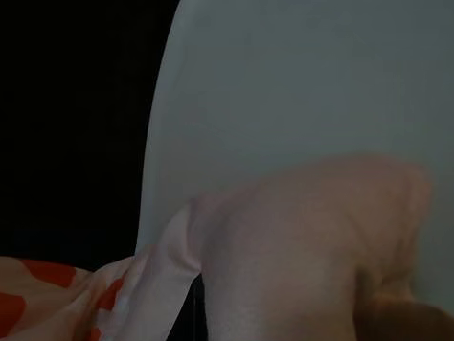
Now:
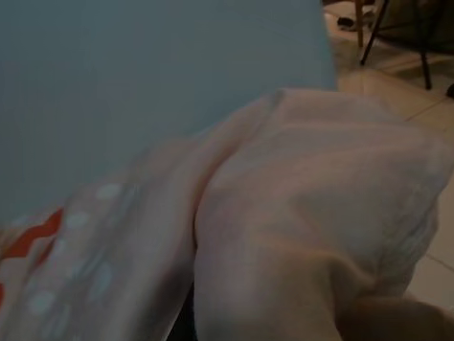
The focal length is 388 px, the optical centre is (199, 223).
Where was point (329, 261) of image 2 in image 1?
on the gripper
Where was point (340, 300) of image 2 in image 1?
on the gripper
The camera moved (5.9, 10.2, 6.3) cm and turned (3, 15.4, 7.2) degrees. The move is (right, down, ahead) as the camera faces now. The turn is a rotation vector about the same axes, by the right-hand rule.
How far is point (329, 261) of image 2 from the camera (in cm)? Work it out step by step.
In image 1: it moves with the camera, so can't triangulate
Depth by eye ≈ 6.9 cm
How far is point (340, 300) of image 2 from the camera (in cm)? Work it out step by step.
In image 1: it moves with the camera, so can't triangulate
Depth by eye ≈ 7.2 cm
